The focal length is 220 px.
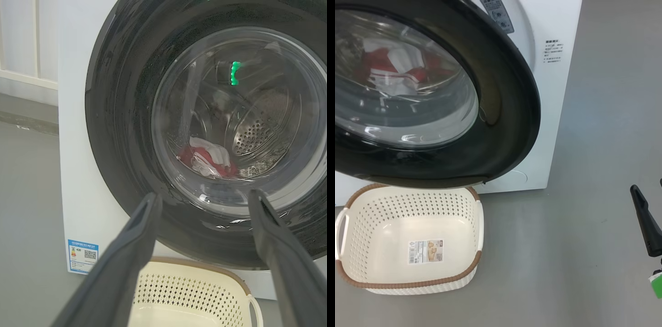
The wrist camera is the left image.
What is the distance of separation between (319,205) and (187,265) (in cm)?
30.0

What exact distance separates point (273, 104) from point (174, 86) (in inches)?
6.63

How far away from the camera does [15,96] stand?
46.58 inches

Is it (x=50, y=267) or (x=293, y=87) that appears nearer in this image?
(x=293, y=87)

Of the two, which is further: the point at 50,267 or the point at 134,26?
the point at 50,267

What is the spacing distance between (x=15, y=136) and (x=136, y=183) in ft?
3.068

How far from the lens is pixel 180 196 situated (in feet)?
1.303

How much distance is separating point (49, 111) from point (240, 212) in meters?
1.077

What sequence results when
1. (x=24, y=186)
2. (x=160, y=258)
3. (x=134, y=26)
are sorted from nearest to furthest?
(x=134, y=26) → (x=160, y=258) → (x=24, y=186)

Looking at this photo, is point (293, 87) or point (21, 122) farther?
point (21, 122)

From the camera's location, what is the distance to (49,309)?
0.505 metres

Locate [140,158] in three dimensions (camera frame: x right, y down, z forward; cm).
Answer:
(-3.6, -0.8, 37.8)

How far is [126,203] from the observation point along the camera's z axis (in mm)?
399

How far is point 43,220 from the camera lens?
71.5 centimetres

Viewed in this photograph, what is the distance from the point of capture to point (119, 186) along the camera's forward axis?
1.274 ft

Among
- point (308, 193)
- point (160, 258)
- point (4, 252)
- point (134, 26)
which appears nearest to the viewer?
point (134, 26)

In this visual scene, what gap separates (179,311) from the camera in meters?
0.514

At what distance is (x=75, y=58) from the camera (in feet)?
1.103

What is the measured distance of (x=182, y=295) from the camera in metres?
0.513

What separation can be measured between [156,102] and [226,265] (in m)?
0.300

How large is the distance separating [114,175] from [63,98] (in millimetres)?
139

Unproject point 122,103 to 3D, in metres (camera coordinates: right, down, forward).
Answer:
(-0.058, -0.086, 0.334)

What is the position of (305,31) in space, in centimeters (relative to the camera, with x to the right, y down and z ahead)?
(17.8, -17.1, 24.4)
